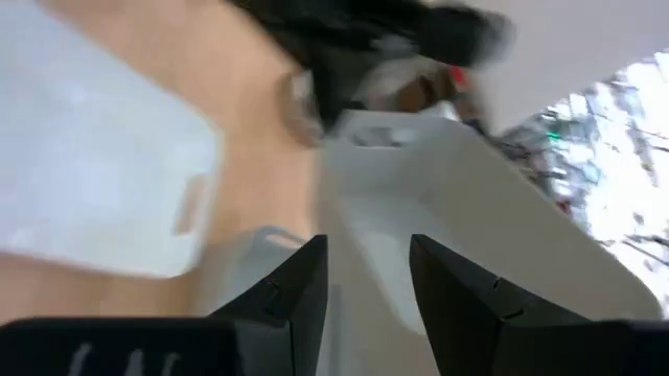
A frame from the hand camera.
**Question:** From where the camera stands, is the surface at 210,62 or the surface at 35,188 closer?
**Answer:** surface at 35,188

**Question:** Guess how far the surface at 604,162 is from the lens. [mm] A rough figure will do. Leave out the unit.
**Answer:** 3832

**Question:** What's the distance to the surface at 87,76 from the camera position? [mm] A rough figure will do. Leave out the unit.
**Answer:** 239

